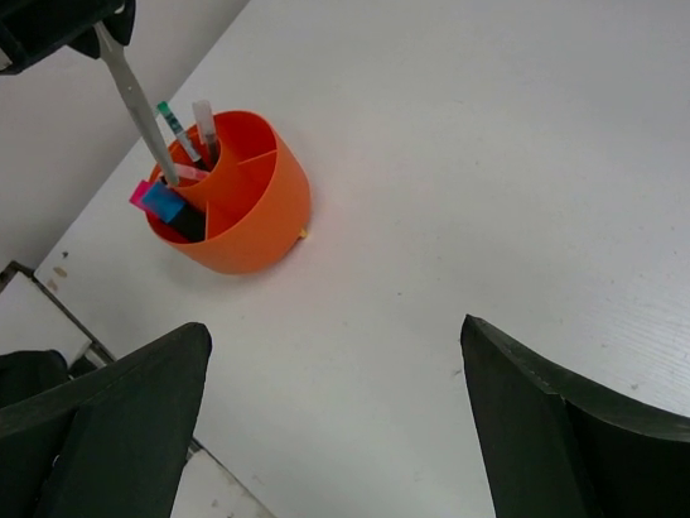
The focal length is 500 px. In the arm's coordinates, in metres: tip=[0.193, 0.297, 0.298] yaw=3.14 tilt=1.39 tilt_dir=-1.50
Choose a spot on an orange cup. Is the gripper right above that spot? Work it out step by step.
Orange cup: pixel (252, 198)
Where the gripper would land: (477, 456)
Gap right in the image ≈ -0.167 m
Gap up in the image ≈ 0.229 m
Image right, in the arm's axes = (cos(yaw), sin(yaw)) = (cos(3.14), sin(3.14)) = (-1.000, 0.002)
Image up, in the arm's axes = (-sin(yaw), cos(yaw)) = (-0.002, -1.000)
Move = gap right × image right + gap up × image up = -0.167 × (-1.000, 0.002) + 0.229 × (-0.002, -1.000) = (0.167, -0.229) m
Goal = tip + move = (0.193, 0.297) + (0.167, -0.229) = (0.360, 0.068) m
Length of the move = √(0.167² + (-0.229)²) = 0.283 m
Lined up (within 0.02 m)? 0.283 ≥ 0.02, so no
